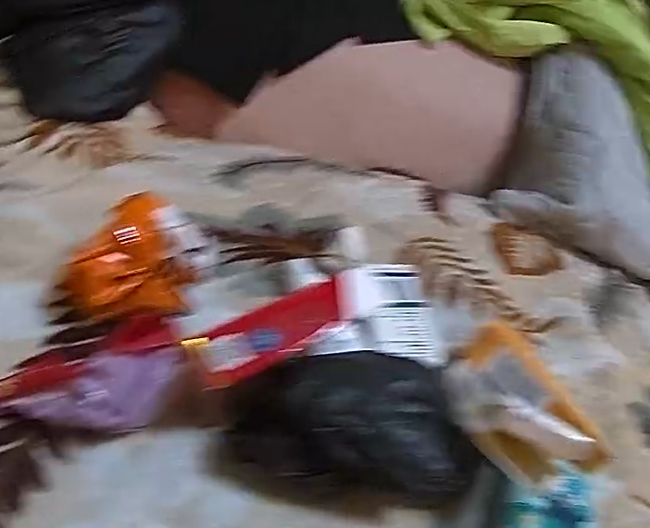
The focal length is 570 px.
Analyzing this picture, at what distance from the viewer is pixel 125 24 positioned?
50.0 centimetres

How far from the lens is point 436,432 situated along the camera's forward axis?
21.9 centimetres

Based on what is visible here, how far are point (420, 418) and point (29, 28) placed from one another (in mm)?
503

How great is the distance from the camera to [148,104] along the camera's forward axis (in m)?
0.584

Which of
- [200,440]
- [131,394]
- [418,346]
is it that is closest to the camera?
[131,394]

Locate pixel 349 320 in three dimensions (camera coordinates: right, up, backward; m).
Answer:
(0.010, -0.023, -0.232)

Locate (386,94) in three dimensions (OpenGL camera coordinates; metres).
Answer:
(0.076, 0.207, -0.671)

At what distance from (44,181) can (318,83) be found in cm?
35.5

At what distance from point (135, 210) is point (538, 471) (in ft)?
0.711

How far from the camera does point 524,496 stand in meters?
0.241

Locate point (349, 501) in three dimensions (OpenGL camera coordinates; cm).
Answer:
(1.2, -10.0, -22.6)

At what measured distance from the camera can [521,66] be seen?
0.759m

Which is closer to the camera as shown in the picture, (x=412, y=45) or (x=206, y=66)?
(x=206, y=66)

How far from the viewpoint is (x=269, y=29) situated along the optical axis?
0.603 metres

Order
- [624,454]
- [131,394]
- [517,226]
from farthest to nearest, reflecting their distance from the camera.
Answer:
[517,226]
[624,454]
[131,394]

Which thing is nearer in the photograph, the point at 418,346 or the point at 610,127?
the point at 418,346

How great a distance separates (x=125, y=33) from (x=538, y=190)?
0.500 meters

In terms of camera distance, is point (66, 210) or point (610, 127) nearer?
point (66, 210)

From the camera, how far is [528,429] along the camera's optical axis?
8.11 inches

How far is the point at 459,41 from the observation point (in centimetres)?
72.1

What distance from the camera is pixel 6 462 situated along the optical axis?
7.08 inches

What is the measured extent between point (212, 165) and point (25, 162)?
172 millimetres

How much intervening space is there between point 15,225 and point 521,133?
2.126 ft
